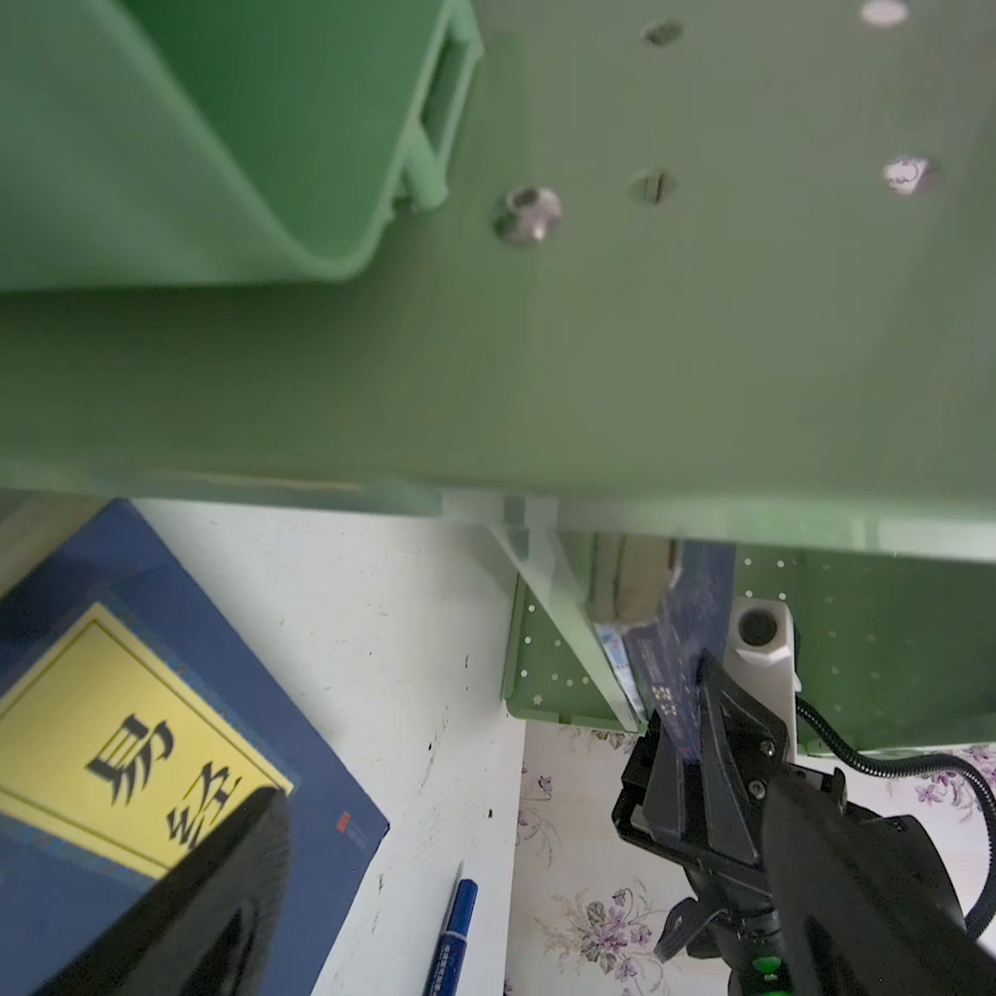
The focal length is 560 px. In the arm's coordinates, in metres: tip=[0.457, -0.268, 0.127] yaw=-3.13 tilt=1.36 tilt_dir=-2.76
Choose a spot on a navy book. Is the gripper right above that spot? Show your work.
Navy book: pixel (65, 749)
Going straight down, the gripper lands at: (126, 756)
Offset right in the picture ≈ -0.011 m
Offset up in the picture ≈ 0.008 m
Picture right, in the arm's axes = (cos(yaw), sin(yaw)) = (cos(-3.13), sin(-3.13)) = (-1.000, -0.012)
Picture up, in the arm's axes = (-sin(yaw), cos(yaw)) = (0.012, -1.000)
Move = offset right * picture right + offset up * picture up = -0.011 * (-1.000, -0.012) + 0.008 * (0.012, -1.000) = (0.011, -0.008) m
Goal = tip + move = (0.457, -0.268) + (0.011, -0.008) = (0.468, -0.276) m
Length of the move = sqrt(0.011^2 + (-0.008)^2) = 0.014 m
Lined up (within 0.02 m)? 0.014 < 0.02, so yes
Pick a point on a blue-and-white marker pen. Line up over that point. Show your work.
Blue-and-white marker pen: pixel (452, 942)
Going straight down, the gripper lands at: (126, 756)
Offset right in the picture ≈ 0.256 m
Offset up in the picture ≈ -0.274 m
Picture right, in the arm's axes = (cos(yaw), sin(yaw)) = (cos(-3.13), sin(-3.13)) = (-1.000, -0.012)
Picture up, in the arm's axes = (-sin(yaw), cos(yaw)) = (0.012, -1.000)
Move = offset right * picture right + offset up * picture up = 0.256 * (-1.000, -0.012) + (-0.274) * (0.012, -1.000) = (-0.259, 0.271) m
Goal = tip + move = (0.457, -0.268) + (-0.259, 0.271) = (0.198, 0.003) m
Length of the move = sqrt((-0.259)^2 + 0.271^2) = 0.375 m
Lined up already (within 0.02 m)? 0.375 >= 0.02, so no
